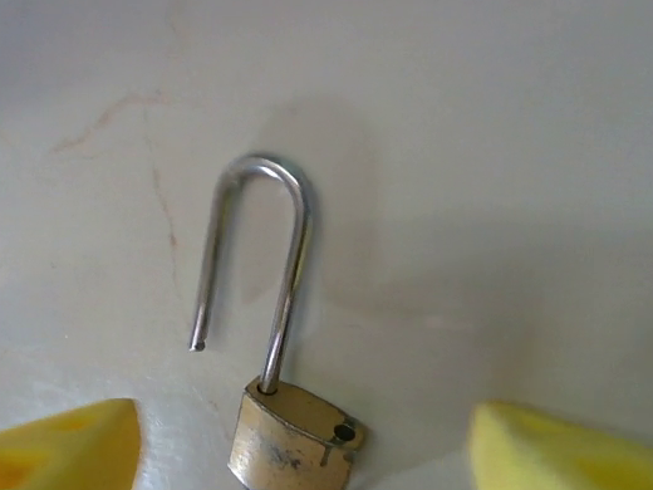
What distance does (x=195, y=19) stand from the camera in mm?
103

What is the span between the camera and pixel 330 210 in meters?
0.103

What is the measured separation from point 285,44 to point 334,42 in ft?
0.034

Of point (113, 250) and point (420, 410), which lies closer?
point (420, 410)

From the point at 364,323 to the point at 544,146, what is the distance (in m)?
0.050

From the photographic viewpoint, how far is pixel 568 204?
0.277 ft

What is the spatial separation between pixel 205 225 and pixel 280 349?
0.035 metres

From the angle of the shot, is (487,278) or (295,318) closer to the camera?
(487,278)

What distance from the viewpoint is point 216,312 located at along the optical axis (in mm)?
126

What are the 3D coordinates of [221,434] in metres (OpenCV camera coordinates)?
(-0.030, 0.054, 0.140)

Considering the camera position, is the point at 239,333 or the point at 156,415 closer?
the point at 239,333

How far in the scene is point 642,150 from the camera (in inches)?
3.06

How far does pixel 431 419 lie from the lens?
0.356ft

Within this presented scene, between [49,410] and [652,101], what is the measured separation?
20.1cm

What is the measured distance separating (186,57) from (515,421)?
0.316ft

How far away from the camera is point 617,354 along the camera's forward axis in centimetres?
8.9

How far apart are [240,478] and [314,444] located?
2.7 centimetres

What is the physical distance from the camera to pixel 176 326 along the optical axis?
0.134 m

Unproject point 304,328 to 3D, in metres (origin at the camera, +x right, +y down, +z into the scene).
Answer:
(-0.005, 0.020, 0.116)

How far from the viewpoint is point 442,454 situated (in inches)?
4.34

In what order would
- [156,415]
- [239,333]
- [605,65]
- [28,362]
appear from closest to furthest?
[605,65] < [239,333] < [156,415] < [28,362]

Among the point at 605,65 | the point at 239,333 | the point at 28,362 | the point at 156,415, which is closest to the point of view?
the point at 605,65

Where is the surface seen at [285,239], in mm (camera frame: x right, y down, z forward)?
(-9, -1, 110)
